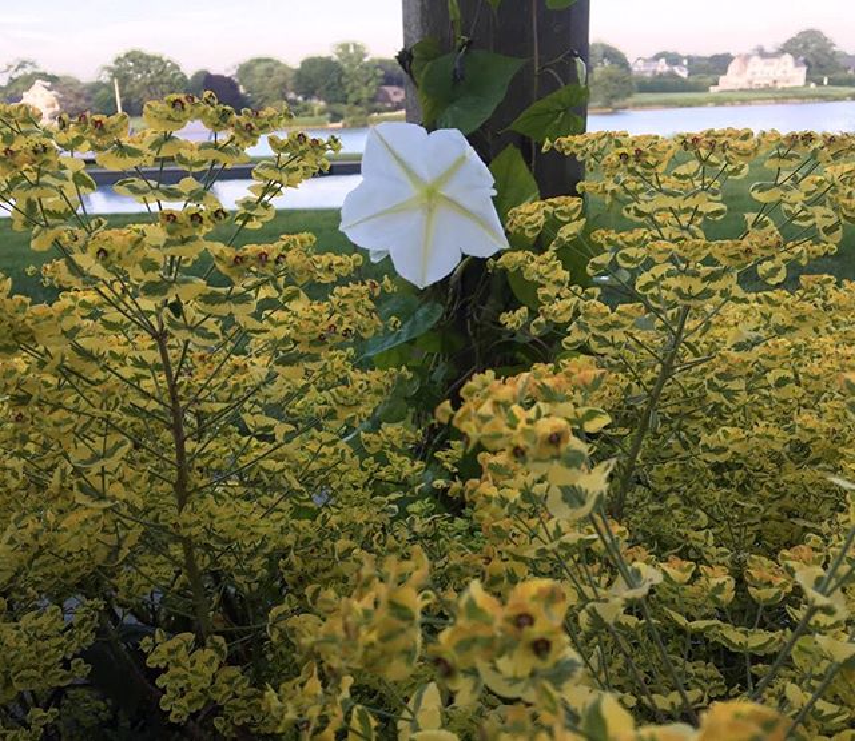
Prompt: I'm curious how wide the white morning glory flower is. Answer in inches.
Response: Edge to edge, the white morning glory flower spans 4.4 inches.

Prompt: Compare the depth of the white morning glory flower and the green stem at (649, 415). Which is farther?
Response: Seen from the camera, of the white morning glory flower and the green stem at (649, 415) the further one is the green stem.

